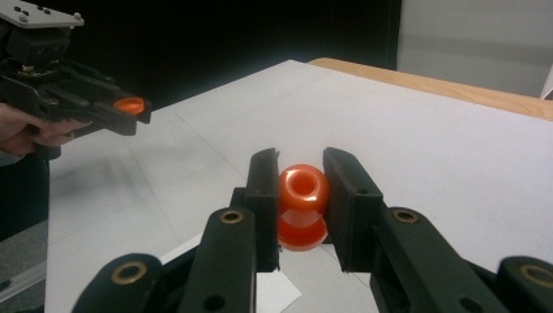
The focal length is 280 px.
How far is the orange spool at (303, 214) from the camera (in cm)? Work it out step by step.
Physical size ≈ 2.9 cm
Edge pixels: (302, 250), (305, 165)
Size in pixels = √((305 - 302)² + (250 - 165)²) = 85 px
Distance from the camera = focal length · physical size / size in pixels = 280 · 2.9 / 85 = 9.6 cm
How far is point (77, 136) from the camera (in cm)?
49.0
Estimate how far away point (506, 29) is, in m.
1.32
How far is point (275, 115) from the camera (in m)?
0.43
